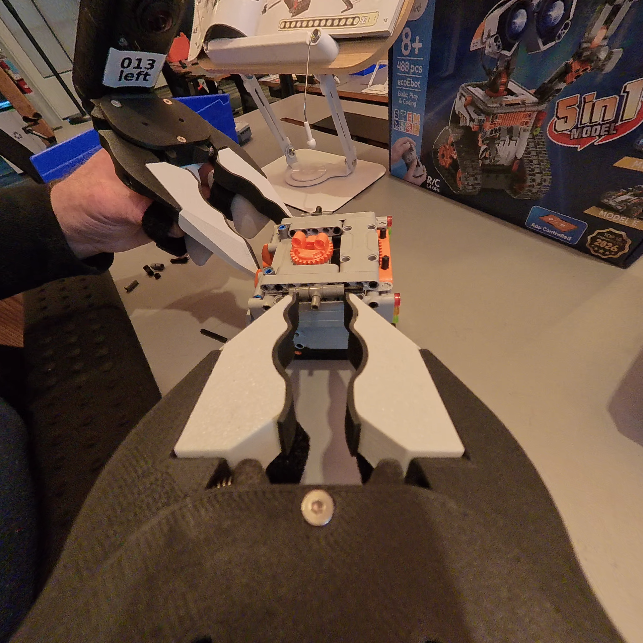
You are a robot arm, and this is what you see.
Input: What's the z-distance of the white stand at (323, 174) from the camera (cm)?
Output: 45 centimetres.
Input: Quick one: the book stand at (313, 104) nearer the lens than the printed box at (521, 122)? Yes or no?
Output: No.
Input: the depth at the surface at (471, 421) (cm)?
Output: 7 centimetres.
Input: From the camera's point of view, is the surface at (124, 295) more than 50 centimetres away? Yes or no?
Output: No.
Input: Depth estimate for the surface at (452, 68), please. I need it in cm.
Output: 28 centimetres.
